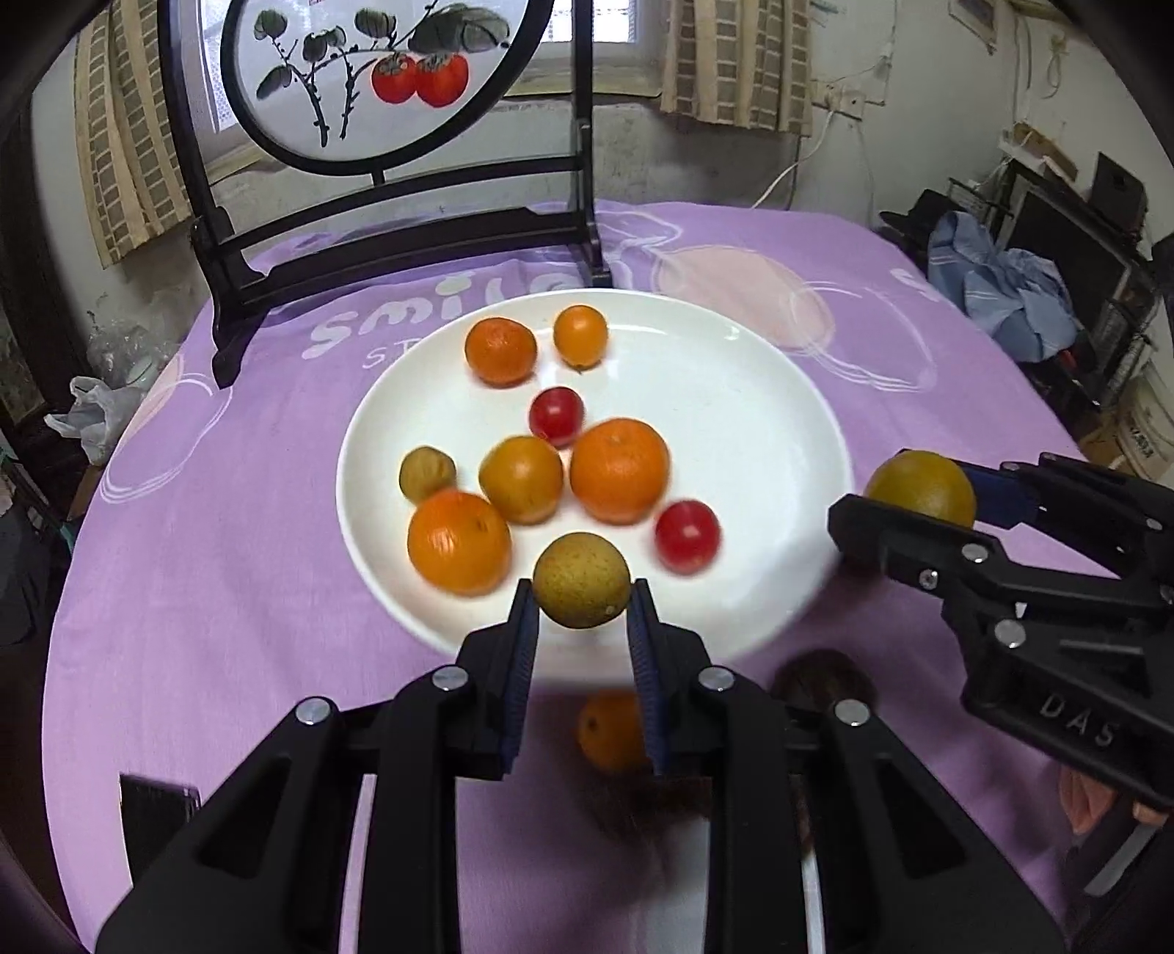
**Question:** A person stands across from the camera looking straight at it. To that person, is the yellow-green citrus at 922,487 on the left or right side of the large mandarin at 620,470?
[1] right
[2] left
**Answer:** [2]

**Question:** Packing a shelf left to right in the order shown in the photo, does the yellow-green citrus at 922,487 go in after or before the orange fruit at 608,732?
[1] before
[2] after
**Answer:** [2]

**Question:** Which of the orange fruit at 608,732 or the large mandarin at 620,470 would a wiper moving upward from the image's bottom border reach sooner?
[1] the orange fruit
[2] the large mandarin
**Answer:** [1]

